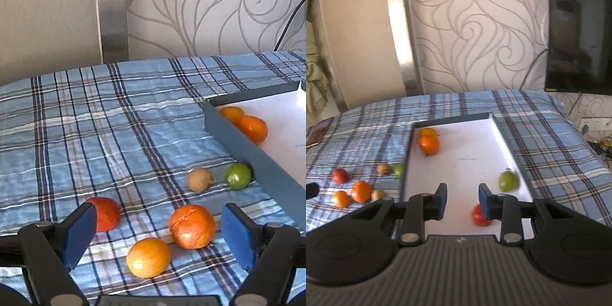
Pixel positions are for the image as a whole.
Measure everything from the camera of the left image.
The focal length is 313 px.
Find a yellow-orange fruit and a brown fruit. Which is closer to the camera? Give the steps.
Yellow-orange fruit: pixel (148, 257), depth ≈ 22.4 cm
Brown fruit: pixel (199, 180), depth ≈ 30.2 cm
Comparison: 22.4 < 30.2
Closer: yellow-orange fruit
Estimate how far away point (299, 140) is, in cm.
37.3
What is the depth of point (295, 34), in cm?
75.3
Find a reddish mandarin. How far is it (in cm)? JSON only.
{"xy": [192, 226], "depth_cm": 24.3}
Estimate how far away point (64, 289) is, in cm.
6.5
